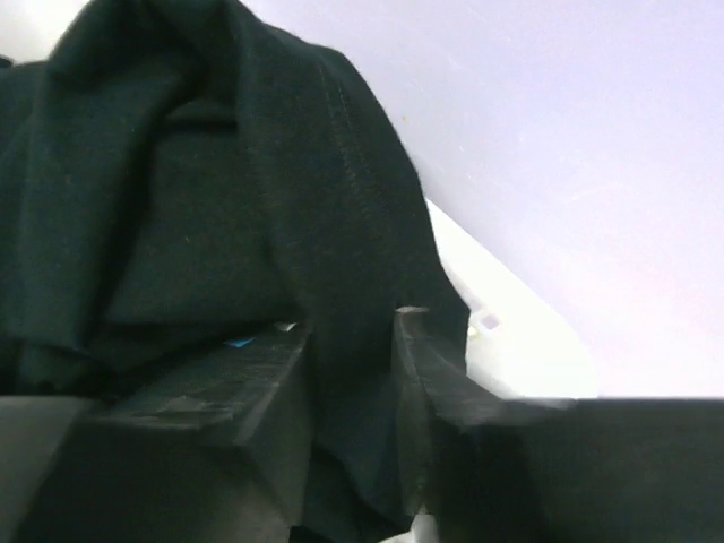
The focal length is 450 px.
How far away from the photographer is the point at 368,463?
6.08 inches

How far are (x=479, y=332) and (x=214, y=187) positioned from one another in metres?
0.124

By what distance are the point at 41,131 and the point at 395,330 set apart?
0.354ft

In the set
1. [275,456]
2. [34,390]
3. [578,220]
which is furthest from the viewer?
[578,220]

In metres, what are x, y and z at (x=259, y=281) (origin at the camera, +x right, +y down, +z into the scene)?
(-0.033, 0.004, 0.134)

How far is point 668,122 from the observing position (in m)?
0.139

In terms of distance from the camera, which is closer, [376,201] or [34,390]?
[376,201]

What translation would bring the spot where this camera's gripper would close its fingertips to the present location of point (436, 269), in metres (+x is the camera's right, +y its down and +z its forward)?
(0.027, -0.018, 0.000)

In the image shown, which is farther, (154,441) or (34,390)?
(34,390)

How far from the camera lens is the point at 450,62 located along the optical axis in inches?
6.33

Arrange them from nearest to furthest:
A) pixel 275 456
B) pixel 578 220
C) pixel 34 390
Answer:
1. pixel 275 456
2. pixel 34 390
3. pixel 578 220

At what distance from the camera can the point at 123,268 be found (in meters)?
0.133

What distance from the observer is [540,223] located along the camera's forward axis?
200 millimetres

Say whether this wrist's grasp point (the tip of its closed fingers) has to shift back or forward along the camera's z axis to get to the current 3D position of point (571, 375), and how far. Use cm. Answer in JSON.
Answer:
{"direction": "forward", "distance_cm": 2.7}

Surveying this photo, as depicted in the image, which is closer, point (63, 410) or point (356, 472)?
point (63, 410)

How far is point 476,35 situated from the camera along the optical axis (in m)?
0.148

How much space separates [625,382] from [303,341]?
0.764 ft

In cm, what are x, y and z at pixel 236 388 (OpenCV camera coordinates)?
(-2.6, 2.3, 8.5)

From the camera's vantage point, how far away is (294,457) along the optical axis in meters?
0.097

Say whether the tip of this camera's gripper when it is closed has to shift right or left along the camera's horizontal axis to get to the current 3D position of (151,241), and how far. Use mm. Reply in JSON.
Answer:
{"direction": "left", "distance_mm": 60}

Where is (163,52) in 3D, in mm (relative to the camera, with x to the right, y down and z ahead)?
(-54, -57, 115)

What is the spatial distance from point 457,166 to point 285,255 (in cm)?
10.9

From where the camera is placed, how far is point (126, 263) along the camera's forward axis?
0.436 ft

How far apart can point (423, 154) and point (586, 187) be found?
0.231 ft

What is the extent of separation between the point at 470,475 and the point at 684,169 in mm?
152

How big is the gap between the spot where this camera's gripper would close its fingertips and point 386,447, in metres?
0.046

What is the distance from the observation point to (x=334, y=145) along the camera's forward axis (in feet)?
0.385
